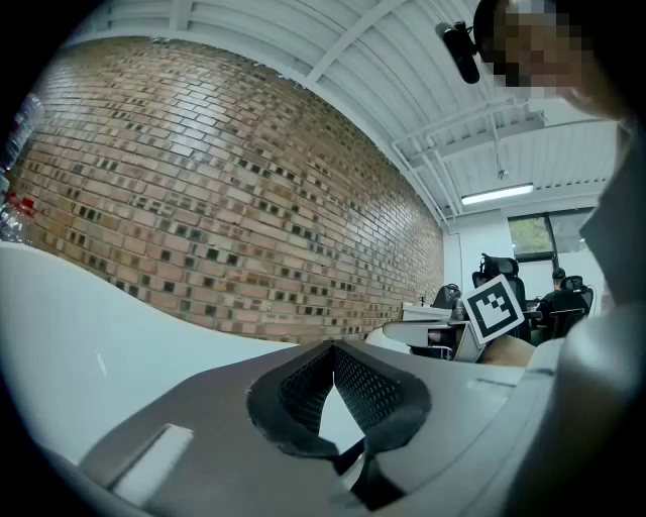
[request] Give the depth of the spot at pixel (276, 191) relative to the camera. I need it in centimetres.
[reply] 74.3 cm
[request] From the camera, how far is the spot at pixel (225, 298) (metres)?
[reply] 0.580 m
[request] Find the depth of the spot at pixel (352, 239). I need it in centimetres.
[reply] 105.1 cm
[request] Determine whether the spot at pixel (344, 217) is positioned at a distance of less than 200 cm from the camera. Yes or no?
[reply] yes
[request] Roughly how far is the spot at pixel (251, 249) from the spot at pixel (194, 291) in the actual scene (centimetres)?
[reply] 30.8 cm
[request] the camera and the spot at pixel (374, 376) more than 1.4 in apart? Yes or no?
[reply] yes
